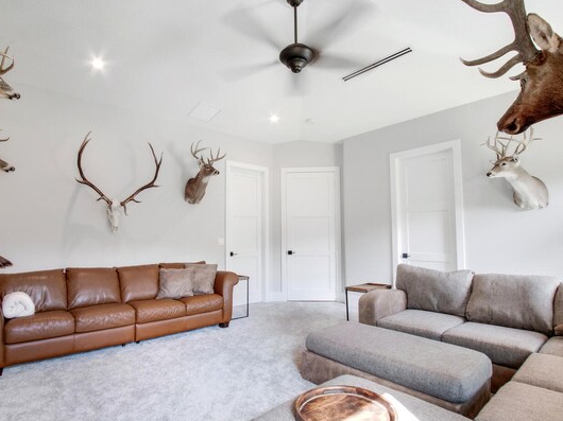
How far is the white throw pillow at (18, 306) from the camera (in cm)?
291.6
